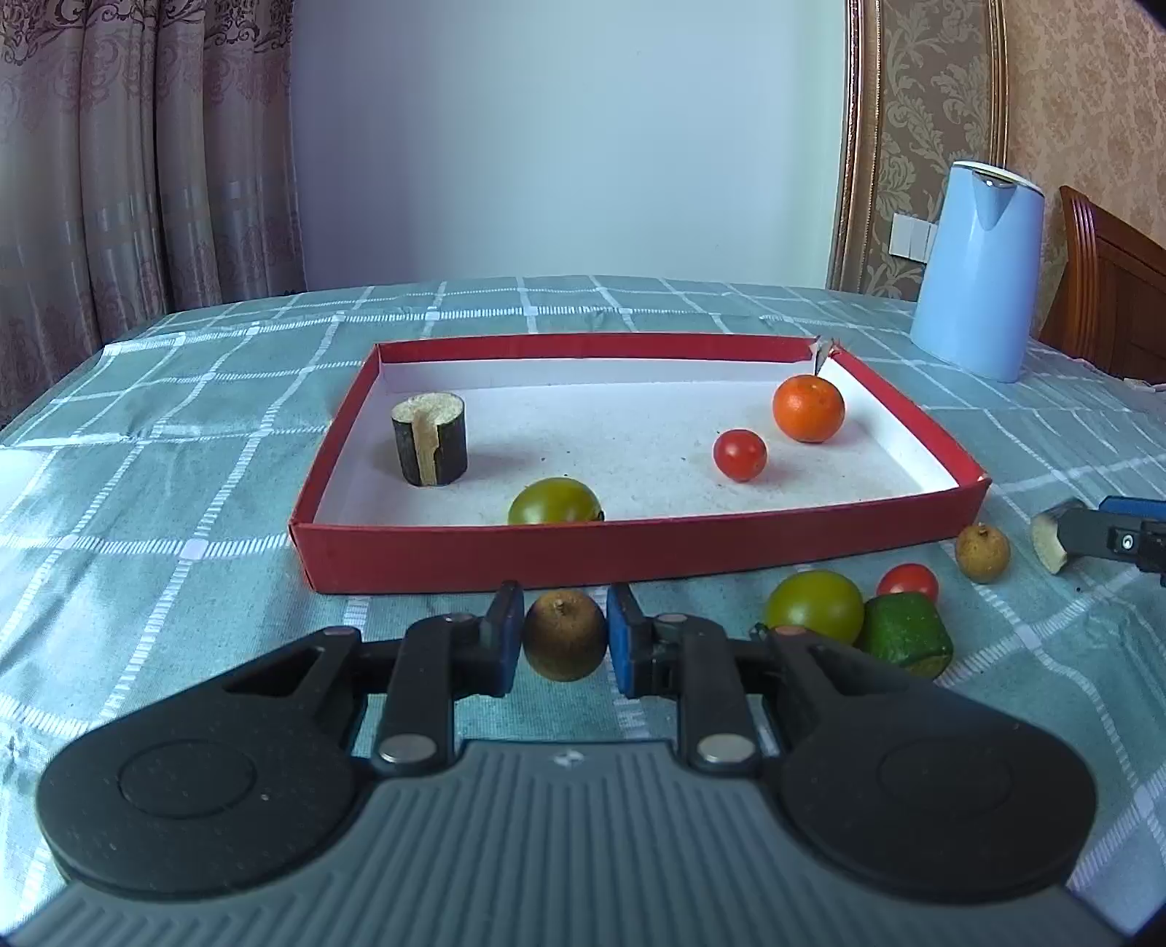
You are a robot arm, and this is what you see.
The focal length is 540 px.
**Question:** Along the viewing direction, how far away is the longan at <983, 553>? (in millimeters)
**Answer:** 192 millimeters.

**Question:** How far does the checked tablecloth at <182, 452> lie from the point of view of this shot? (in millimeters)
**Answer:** 266 millimeters.

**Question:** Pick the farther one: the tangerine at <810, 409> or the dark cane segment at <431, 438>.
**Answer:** The tangerine.

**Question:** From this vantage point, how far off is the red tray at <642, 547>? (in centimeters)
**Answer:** 18.9 centimeters.

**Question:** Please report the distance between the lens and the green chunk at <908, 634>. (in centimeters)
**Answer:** 14.6 centimeters.

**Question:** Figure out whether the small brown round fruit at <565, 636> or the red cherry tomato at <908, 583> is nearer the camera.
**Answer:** The small brown round fruit.

